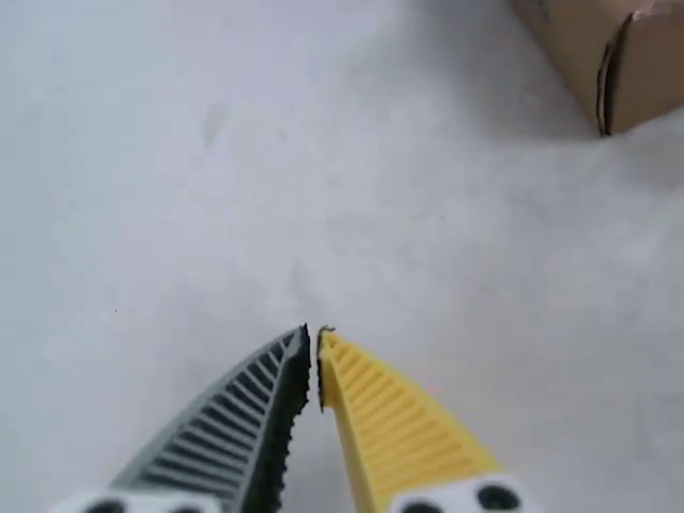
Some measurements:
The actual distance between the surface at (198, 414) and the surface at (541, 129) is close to 16.0 centimeters.
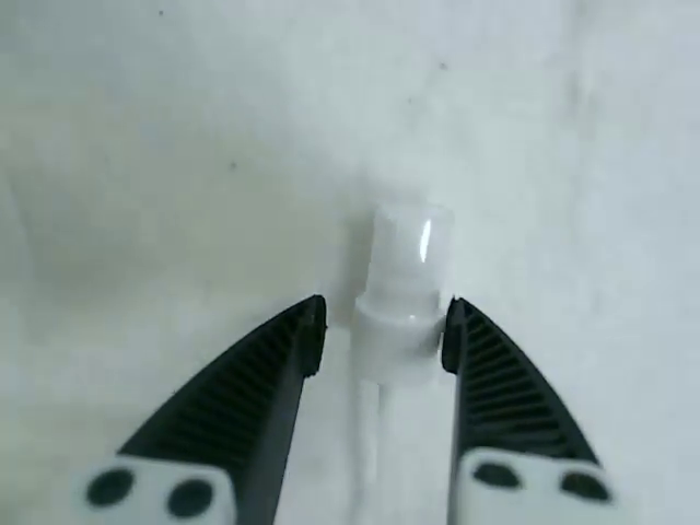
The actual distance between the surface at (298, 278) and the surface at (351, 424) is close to 5.4 centimeters.
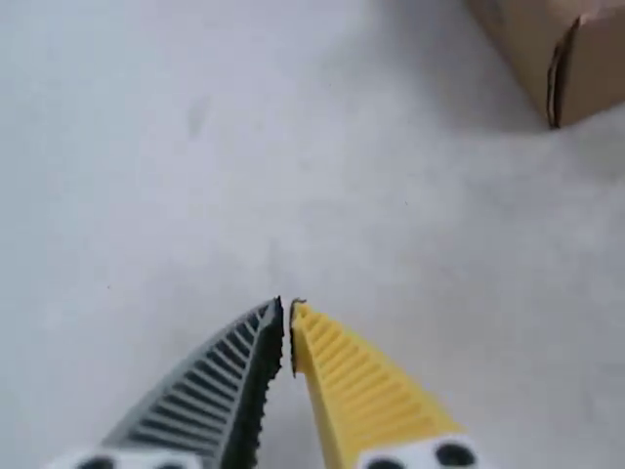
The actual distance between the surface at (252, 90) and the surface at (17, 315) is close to 19.0 centimeters.
